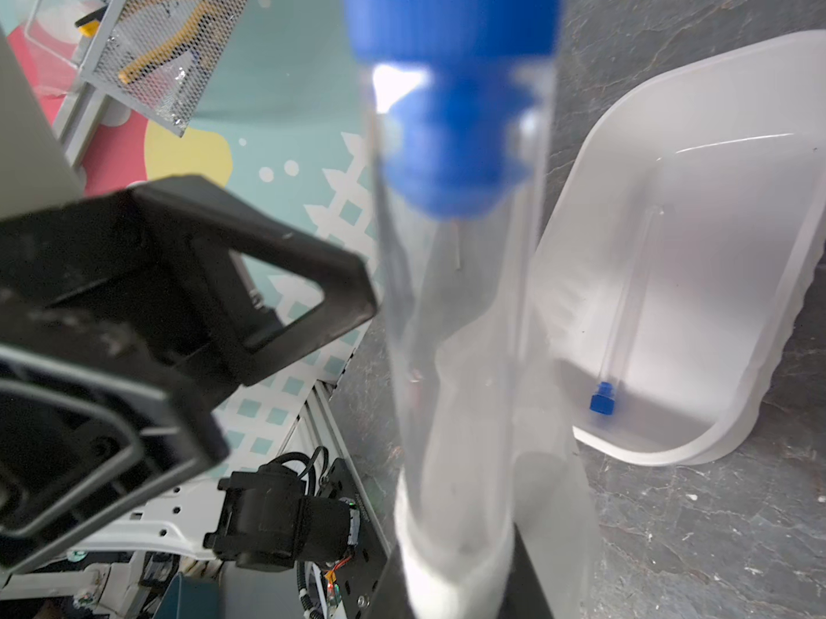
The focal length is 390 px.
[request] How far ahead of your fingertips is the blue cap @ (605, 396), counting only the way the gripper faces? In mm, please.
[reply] 174 mm or so.
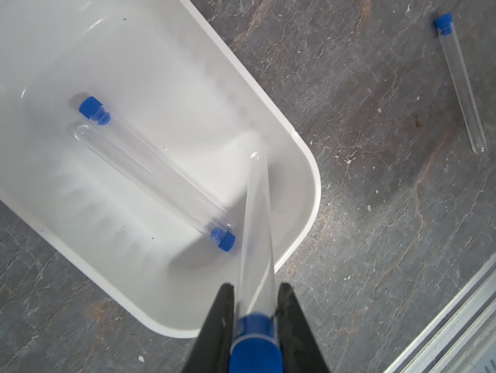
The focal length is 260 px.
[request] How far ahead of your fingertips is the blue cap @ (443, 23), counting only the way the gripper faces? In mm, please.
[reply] 258 mm or so.
